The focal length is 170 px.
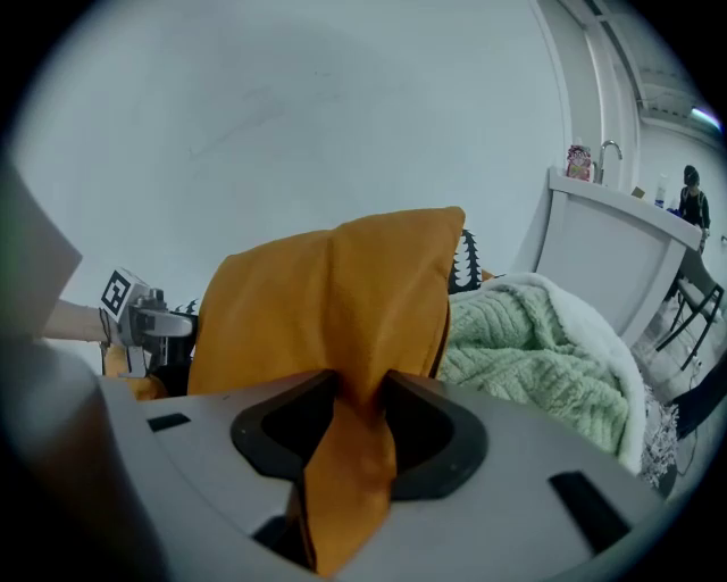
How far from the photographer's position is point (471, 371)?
153mm

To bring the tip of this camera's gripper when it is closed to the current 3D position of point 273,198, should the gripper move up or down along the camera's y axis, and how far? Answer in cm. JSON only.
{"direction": "up", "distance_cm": 22.1}

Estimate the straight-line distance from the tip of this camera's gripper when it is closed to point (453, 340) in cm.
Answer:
14.7

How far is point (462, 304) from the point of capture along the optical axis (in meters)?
0.221

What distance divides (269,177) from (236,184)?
0.066 meters

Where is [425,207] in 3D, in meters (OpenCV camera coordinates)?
(0.134, -0.177, 0.342)

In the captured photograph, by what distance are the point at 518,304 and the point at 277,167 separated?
0.443 metres

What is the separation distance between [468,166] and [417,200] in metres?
0.157

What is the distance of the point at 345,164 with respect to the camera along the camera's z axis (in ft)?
0.896

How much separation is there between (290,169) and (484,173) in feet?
1.420

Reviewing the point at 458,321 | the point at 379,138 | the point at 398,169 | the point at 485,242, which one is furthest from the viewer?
the point at 485,242

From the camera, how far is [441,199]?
0.338m

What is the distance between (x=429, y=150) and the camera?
280mm

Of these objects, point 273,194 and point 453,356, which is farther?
point 273,194

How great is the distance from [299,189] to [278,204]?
4.8cm

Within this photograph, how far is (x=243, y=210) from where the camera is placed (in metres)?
0.273

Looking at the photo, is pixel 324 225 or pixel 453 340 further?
pixel 324 225

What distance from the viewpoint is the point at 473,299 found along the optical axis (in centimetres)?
22.6

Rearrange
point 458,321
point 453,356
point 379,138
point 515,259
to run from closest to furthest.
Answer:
point 453,356, point 458,321, point 379,138, point 515,259

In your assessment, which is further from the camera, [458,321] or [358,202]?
[358,202]

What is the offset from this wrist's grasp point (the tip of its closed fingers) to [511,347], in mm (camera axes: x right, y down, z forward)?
(181, 16, 52)

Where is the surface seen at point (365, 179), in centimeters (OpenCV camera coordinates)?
(0.2, -20.8, 29.3)

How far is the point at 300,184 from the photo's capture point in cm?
27.5

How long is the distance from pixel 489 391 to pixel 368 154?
0.390m

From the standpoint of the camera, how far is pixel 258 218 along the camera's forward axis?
0.287 metres

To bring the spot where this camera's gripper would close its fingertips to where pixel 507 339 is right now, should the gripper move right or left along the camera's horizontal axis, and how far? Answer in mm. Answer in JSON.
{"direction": "right", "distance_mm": 179}

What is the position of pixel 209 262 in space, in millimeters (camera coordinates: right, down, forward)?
(-340, -58, 300)
